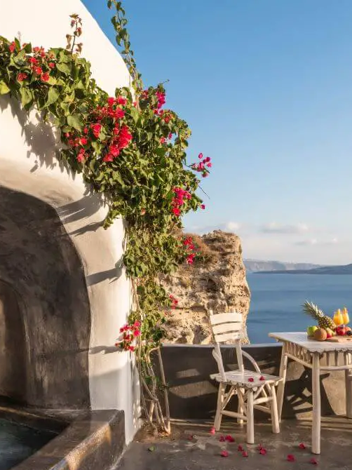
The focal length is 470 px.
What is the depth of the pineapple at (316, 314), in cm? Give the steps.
Edge pixels: (304, 302), (333, 328)
Real span ~ 37.7 cm
Apparent span = sqrt((333 - 304)**2 + (328 - 302)**2) = 39 px
Distance = focal length * real span / apparent span = 470 * 37.7 / 39 = 454.3 cm
